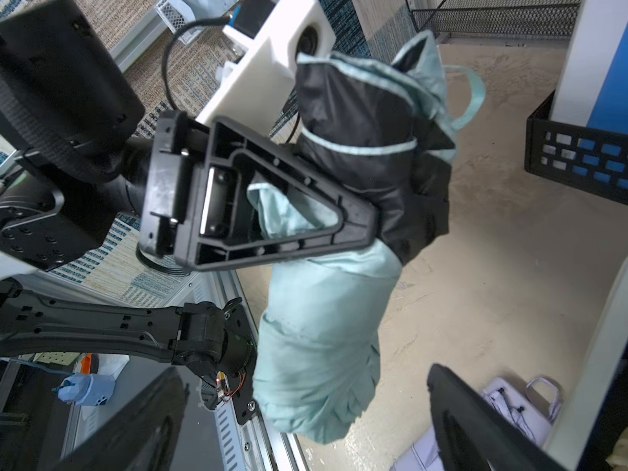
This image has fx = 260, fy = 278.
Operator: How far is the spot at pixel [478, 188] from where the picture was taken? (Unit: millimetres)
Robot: approx. 422 mm
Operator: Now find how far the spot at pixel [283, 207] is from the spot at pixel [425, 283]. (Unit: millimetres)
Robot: approx. 329 mm
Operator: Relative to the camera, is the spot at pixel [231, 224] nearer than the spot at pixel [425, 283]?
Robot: yes
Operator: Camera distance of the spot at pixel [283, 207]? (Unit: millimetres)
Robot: approx. 124 mm
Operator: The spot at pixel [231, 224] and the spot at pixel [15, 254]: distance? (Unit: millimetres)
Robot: approx. 180 mm
